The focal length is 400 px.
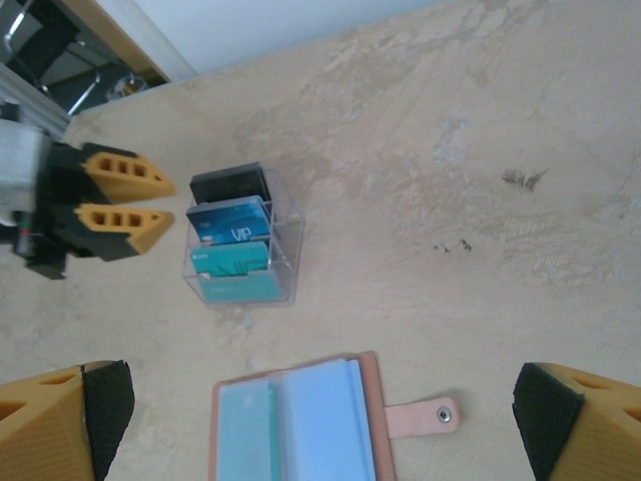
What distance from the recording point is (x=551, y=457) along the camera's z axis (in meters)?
0.080

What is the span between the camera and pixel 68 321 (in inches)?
20.12

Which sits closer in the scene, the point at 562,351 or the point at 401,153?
the point at 562,351

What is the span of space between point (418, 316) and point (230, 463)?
0.197 metres

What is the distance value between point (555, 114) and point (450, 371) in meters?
0.243

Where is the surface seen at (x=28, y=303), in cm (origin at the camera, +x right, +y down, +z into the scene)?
(-42.2, 9.5, 56.9)

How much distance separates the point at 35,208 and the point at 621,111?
1.481 feet

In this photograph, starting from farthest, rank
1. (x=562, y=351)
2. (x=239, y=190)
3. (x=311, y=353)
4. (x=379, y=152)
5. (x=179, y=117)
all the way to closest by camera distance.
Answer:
(x=179, y=117), (x=379, y=152), (x=239, y=190), (x=311, y=353), (x=562, y=351)

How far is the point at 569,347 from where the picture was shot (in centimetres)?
26.8

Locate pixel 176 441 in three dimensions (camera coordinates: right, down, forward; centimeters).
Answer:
(-13.2, 19.0, 36.5)

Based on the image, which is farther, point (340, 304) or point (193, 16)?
point (193, 16)

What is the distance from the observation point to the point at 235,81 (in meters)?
0.593

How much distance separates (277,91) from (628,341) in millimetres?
465

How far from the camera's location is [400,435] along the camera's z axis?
0.945 ft

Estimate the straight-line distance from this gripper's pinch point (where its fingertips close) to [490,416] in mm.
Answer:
230

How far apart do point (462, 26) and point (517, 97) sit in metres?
0.131

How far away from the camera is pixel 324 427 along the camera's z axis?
30.4cm

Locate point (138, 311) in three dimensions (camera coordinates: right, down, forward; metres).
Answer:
(-0.212, 0.086, 0.464)

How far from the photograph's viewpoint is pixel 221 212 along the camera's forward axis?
15.08 inches

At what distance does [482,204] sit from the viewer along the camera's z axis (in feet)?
1.117

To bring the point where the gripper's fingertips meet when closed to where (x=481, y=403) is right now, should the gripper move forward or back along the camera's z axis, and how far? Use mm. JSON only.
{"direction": "forward", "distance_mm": 182}

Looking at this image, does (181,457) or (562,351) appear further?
(181,457)

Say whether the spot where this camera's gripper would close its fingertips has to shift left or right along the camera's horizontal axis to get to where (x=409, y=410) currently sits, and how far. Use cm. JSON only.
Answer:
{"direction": "right", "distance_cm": 6.7}

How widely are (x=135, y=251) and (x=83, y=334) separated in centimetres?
26.4

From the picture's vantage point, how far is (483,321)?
29.9 centimetres

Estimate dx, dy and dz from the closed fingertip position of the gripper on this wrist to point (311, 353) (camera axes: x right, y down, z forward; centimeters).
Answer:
(-0.6, 6.7, 25.4)

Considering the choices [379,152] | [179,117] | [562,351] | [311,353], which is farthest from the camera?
[179,117]
